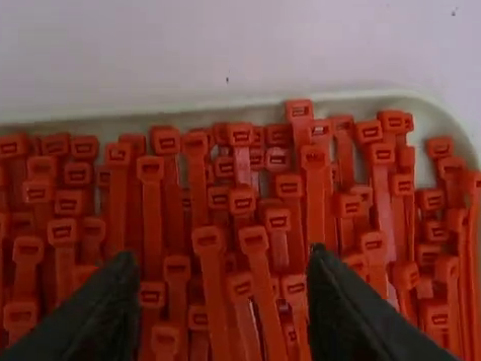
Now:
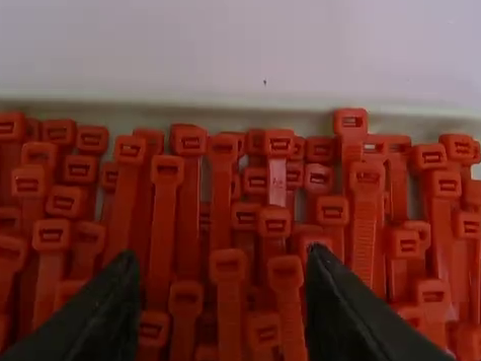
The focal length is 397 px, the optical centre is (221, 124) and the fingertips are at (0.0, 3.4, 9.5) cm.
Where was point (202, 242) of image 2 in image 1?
[185, 222]
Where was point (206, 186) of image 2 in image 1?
[184, 175]
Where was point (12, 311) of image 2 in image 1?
[39, 295]
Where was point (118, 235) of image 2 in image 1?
[117, 226]
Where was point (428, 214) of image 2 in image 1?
[370, 178]
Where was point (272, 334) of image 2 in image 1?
[247, 288]
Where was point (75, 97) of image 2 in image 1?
[66, 115]
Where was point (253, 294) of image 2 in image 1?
[230, 259]
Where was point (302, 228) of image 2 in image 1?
[265, 202]
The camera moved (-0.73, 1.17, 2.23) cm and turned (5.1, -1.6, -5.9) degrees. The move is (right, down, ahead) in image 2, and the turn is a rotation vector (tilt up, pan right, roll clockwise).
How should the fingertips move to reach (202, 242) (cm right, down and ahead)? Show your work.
Same point in image 1: (185, 222)
Lens distortion: small
With the camera's turn undone = (185, 222) rotated by (-5.1, 1.6, 5.9) degrees = (183, 256)
Parallax in x = 183 − 202 = -19 px
Pixels from centre = 183 − 221 = -38 px
Depth = (focal length × move right − pixels from centre × move ahead) ÷ parallax = (397 × (-0.73) − (-38) × 2.23) ÷ (-19) = (-289.81 − (-84.74)) ÷ (-19) = -205.07 ÷ (-19) = 10.8 cm
Right of the camera = (x − centre x) × depth ÷ focal length = (202 − 221) × 10.8 ÷ 397 = -0.5 cm
Down from the camera = (y − centre y) × depth ÷ focal length = (242 − 124) × 10.8 ÷ 397 = 3.2 cm
Offset = (right, down, depth) − fingertips = (-0.5, 3.2, 10.8) − (0.0, 3.4, 9.5) = (-0.5, -0.2, 1.3) cm
Would closing now pinch that exact spot? maybe
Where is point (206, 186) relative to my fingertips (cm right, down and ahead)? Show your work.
Same point in image 1: (184, 175)
Lens distortion: small
With the camera's turn undone = (184, 175) rotated by (-5.1, 1.6, 5.9) degrees = (188, 208)
Parallax in y = 208 − 186 = 22 px
Pixels from centre = 208 − 124 = 84 px
Depth = (focal length × move down − pixels from centre × move ahead) ÷ parallax = (397 × 1.17 − 84 × 2.23) ÷ 22 = (464.49 − 187.32) ÷ 22 = 277.17 ÷ 22 = 12.6 cm
Right of the camera = (x − centre x) × depth ÷ focal length = (206 − 221) × 12.6 ÷ 397 = -0.5 cm
Down from the camera = (y − centre y) × depth ÷ focal length = (186 − 124) × 12.6 ÷ 397 = 2.0 cm
Offset = (right, down, depth) − fingertips = (-0.5, 2.0, 12.6) − (0.0, 3.4, 9.5) = (-0.5, -1.4, 3.1) cm
Would closing now pinch that exact spot? no
